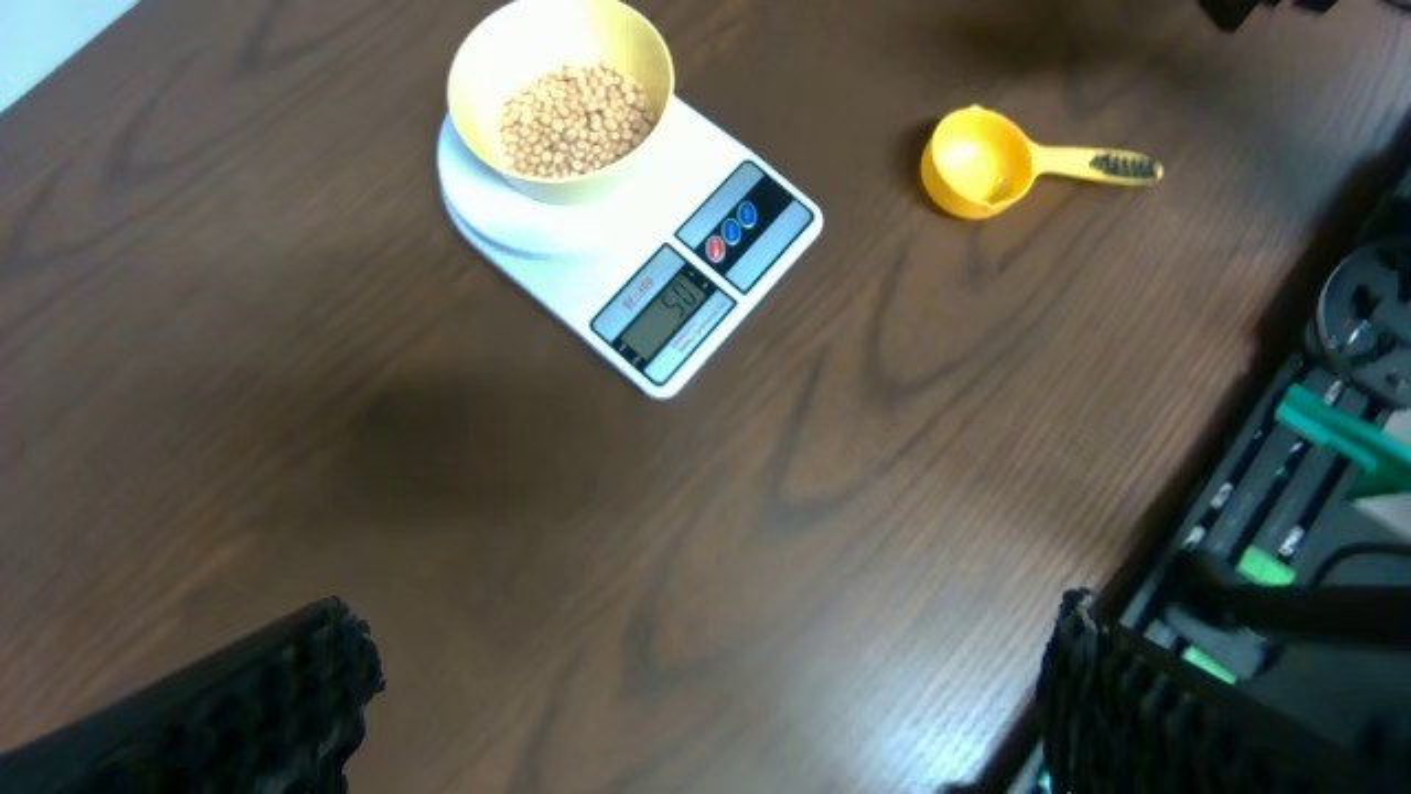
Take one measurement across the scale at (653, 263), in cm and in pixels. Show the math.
True size ≈ 15.2 cm
Edge pixels: (532, 295), (691, 108)
Size in pixels = √((691 − 532)² + (295 − 108)²) = 245 px
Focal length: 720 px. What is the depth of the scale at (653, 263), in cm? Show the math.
Depth = focal length × true size / size in pixels = 720 × 15.2 / 245 = 44.7 cm
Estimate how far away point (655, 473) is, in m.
0.403
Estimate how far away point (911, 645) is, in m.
0.377
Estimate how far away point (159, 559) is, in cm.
39.6
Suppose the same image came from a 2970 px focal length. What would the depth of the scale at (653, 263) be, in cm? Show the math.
Depth = focal length × true size / size in pixels = 2970 × 15.2 / 245 = 184.3 cm
